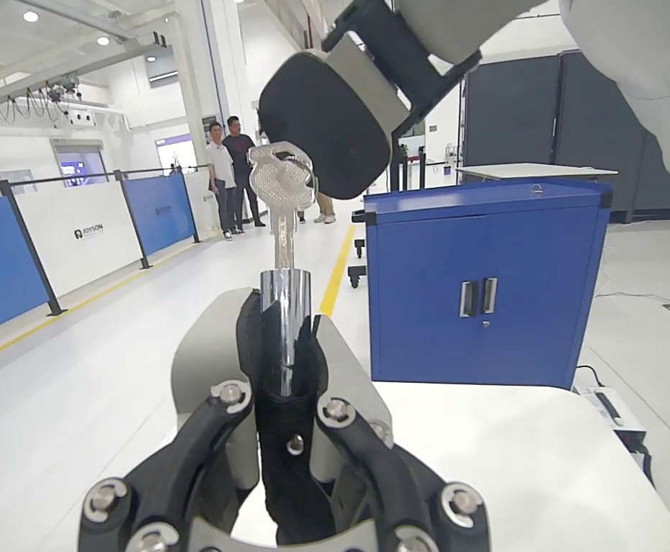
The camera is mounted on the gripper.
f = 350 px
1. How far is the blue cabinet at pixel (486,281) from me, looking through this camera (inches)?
~41.9 in
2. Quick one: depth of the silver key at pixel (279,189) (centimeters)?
~13.5 cm
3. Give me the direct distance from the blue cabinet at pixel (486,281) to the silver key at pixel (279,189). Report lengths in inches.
~40.8 in
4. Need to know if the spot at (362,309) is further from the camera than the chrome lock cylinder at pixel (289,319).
Yes
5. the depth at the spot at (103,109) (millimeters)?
~5248 mm
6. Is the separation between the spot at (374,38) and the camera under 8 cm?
No
